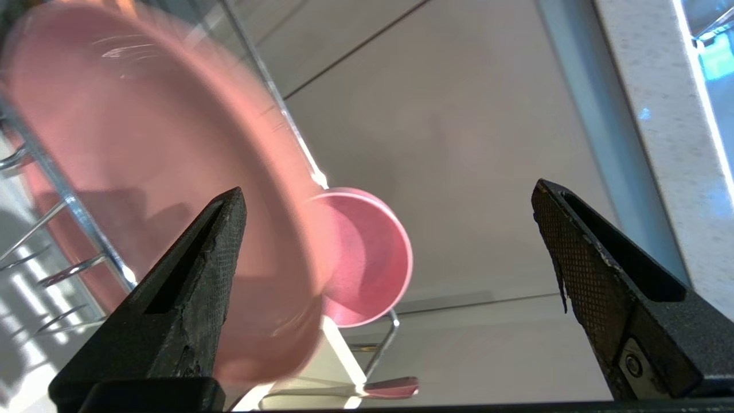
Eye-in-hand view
- Does the camera see the spot at pixel <446, 189> at a greater distance than the bowl @ <373, 258>? Answer yes or no.
= Yes
- is the spot at pixel <623, 197> more distant from the lens than the spot at pixel <386, 140>
Answer yes or no.
= No
- Distance of the spot at pixel <694, 218> from the lens, in inches? Number only.
= 11.8
- I want to know how far the spot at pixel <354, 102> is from the camera. In inches, please. Number only.
= 15.7
- In this photo, does the spot at pixel <715, 270> lie less than 8 in from the point the shot was taken from? Answer yes or no.
= No
- Checking: how far is the bowl @ <373, 258> from the spot at pixel <694, 218>, in inches? Number only.
= 10.4
- Tell me the distance from the viewpoint to the spot at pixel <524, 35>. In inches, please. Number only.
= 12.0
